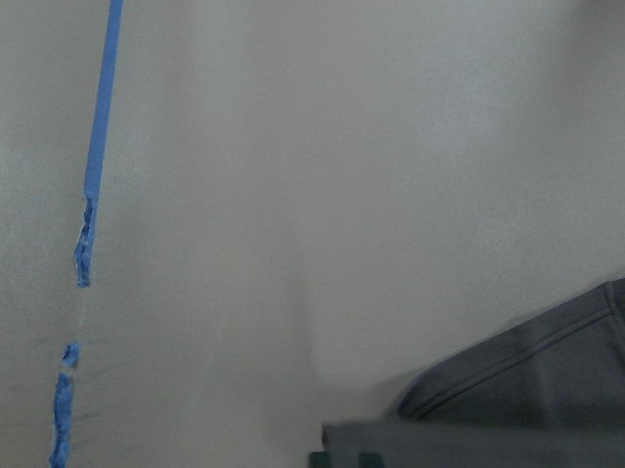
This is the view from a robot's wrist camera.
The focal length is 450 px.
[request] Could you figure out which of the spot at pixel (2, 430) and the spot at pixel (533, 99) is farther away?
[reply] The spot at pixel (533, 99).
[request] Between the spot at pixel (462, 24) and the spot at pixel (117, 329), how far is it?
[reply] 30.1 centimetres.
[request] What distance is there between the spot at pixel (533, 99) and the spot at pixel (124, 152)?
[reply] 26.6 centimetres.
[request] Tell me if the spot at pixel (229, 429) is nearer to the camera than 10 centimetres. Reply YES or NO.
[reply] NO.
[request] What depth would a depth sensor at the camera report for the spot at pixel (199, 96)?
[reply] 30.5 centimetres.
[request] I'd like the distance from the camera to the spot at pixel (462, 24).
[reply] 32.1 centimetres.
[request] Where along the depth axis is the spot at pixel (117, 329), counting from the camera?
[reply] 24.7 centimetres.
